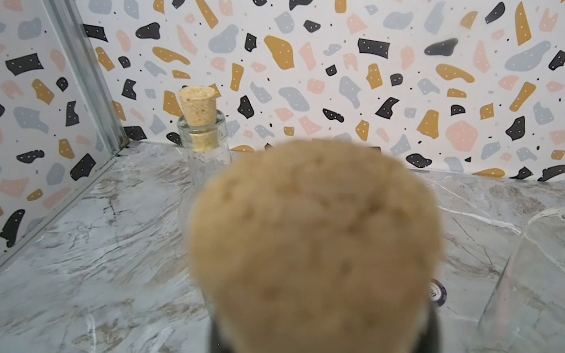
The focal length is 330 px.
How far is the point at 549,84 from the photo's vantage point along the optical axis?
46.8 cm

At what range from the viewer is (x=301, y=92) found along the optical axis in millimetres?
593

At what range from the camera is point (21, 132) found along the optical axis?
1.913ft

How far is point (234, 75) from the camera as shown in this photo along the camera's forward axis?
606 millimetres

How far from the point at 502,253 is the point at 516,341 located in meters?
0.207

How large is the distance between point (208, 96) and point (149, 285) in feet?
1.038

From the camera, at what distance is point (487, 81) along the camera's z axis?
1.621 feet

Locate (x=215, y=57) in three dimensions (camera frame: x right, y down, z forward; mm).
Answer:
(-114, -197, 596)

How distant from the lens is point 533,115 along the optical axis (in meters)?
0.500

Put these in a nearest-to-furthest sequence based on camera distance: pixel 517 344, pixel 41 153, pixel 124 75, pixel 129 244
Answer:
pixel 517 344
pixel 129 244
pixel 41 153
pixel 124 75

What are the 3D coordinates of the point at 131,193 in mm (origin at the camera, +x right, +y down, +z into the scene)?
(-244, 25, 585)

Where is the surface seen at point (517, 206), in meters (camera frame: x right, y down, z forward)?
(0.389, 0.048, 0.487)

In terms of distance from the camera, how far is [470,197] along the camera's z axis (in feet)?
1.680

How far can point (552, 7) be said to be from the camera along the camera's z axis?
41.4 cm

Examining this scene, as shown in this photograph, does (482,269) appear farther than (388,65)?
No

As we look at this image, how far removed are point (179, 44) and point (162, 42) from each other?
1.22 inches

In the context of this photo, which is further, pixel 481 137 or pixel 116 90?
pixel 116 90

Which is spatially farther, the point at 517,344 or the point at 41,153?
the point at 41,153

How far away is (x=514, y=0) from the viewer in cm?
42.4

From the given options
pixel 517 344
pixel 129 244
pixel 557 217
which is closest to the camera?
pixel 557 217

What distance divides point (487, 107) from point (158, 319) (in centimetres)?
57.3

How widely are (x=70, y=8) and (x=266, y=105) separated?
0.355 meters

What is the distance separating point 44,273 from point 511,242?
2.095 feet
